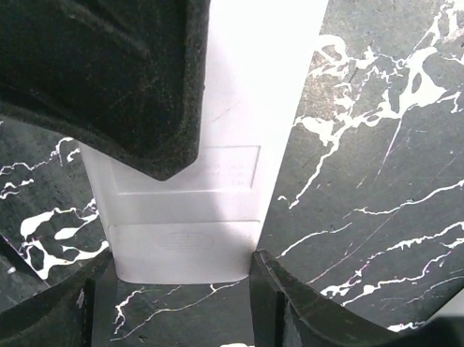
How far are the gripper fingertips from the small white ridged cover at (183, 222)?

3.1 centimeters

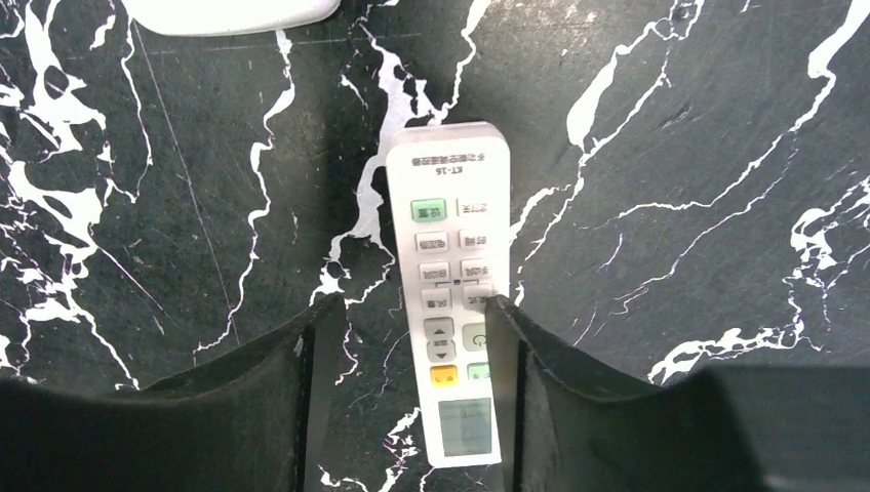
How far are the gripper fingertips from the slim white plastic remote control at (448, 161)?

5.1 centimeters

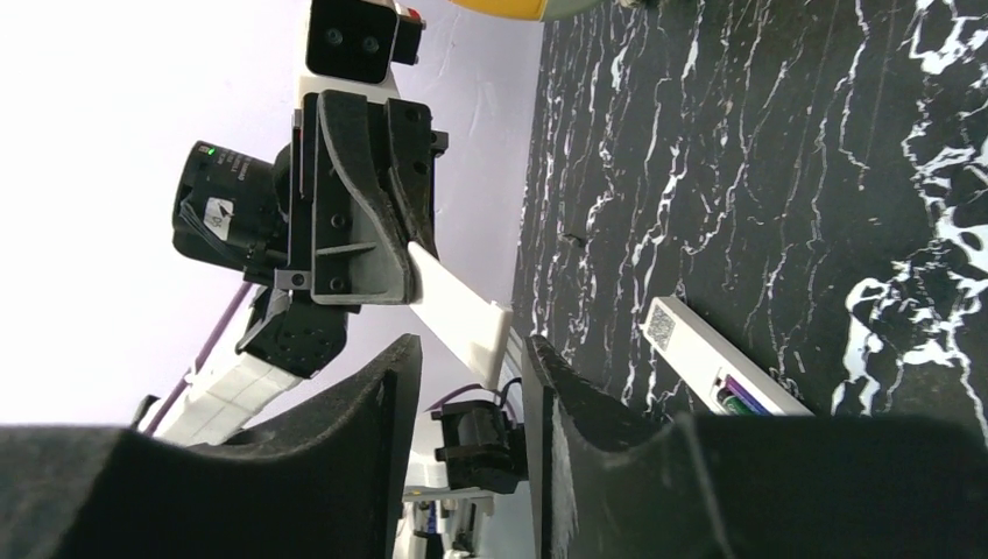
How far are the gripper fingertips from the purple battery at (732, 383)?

21.8 centimeters

